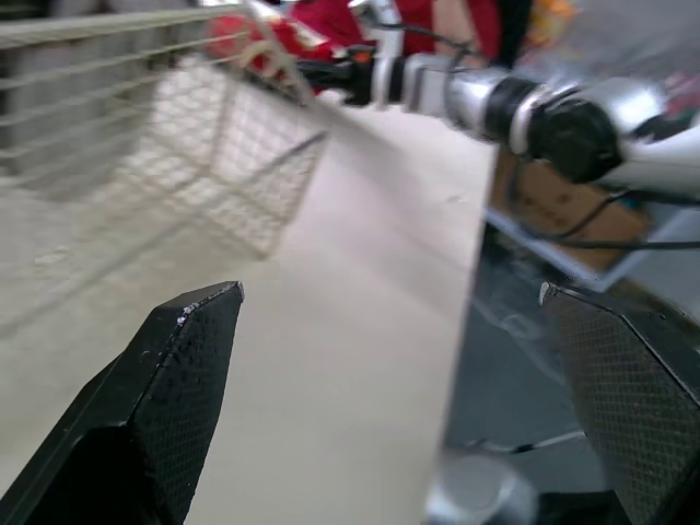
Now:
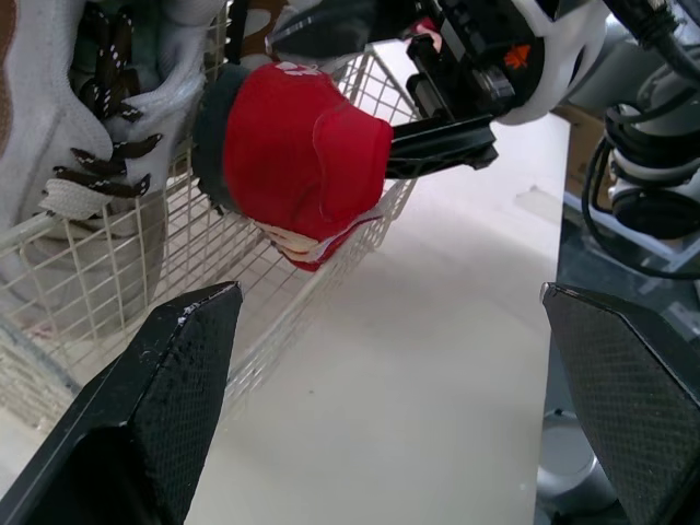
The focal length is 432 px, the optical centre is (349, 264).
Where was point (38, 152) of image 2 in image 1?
out of view
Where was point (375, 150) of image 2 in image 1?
moved
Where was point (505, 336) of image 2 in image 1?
[404, 354]
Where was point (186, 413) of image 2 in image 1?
on the gripper
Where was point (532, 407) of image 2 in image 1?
[426, 437]
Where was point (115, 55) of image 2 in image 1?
out of view
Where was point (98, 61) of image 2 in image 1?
out of view
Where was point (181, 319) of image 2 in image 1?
on the gripper
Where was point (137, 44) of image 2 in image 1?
out of view
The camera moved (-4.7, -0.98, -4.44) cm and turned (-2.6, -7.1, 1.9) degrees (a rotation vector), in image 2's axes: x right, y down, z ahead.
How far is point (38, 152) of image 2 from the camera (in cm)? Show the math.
Match in image 1: out of view, so can't triangulate
Estimated depth ≈ 11.9 cm
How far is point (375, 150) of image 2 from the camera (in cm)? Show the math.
Match in image 1: it moved, so can't triangulate
Estimated depth ≈ 13.8 cm
